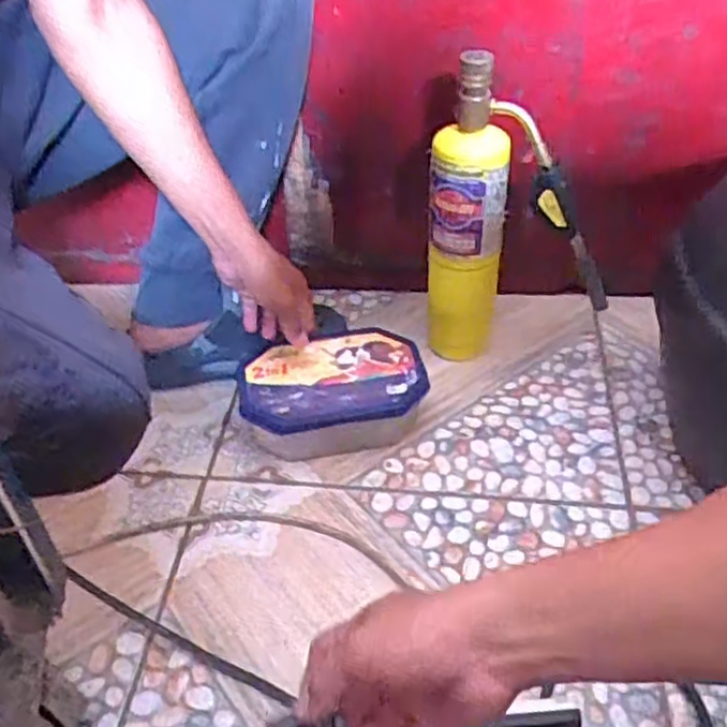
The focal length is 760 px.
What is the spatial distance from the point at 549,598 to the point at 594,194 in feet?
1.881

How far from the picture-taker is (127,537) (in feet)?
2.270

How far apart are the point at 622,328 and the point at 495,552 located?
0.364 meters

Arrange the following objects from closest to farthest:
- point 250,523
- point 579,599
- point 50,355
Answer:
point 579,599 < point 50,355 < point 250,523

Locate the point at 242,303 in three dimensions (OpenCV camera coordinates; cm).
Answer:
(-12.6, -6.2, 79.1)

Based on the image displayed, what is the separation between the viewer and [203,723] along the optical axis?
1.858ft

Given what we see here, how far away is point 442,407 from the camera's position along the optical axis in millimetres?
804

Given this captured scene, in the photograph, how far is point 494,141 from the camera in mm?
710

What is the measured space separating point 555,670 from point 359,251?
0.635m

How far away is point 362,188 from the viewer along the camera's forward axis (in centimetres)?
88.1

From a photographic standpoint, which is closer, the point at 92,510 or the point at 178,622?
the point at 178,622

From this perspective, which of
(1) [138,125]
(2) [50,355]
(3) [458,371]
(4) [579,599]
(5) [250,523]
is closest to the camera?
(4) [579,599]

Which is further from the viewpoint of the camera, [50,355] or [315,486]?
[315,486]

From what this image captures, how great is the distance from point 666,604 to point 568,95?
55.3cm

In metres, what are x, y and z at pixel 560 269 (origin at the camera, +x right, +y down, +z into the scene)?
(0.236, -0.113, 0.908)

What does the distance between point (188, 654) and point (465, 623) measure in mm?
298

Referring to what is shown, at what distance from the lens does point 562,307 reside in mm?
935

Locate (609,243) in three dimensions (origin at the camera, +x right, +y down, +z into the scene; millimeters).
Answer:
(289, -140, 889)

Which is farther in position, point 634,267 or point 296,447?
point 634,267

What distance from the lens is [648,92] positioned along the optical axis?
0.758 metres

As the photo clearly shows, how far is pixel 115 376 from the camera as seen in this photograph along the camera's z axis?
0.510m

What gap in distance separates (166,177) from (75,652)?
0.402 metres

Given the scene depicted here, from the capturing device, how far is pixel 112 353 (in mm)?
514
